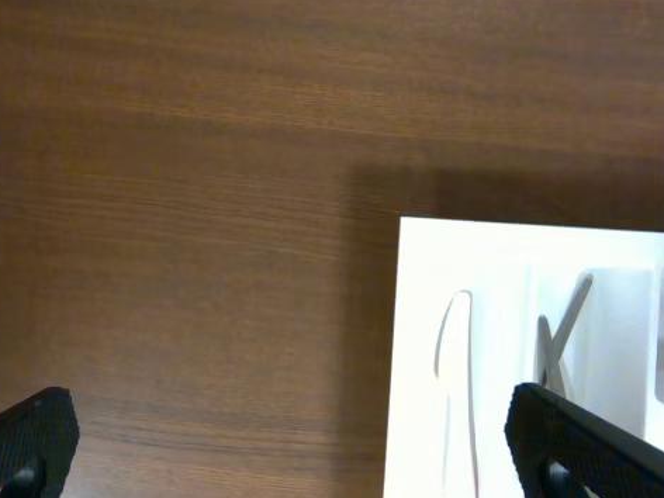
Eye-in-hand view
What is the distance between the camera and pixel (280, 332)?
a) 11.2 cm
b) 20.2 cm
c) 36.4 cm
c)
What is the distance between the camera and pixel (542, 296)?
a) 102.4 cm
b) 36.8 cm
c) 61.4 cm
b)
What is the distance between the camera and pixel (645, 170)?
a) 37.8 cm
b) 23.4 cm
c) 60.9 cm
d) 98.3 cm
a)
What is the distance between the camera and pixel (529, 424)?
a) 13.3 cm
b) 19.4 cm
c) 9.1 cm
c)
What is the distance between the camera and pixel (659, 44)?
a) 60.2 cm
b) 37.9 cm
b)
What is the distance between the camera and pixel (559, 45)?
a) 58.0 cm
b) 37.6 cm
b)
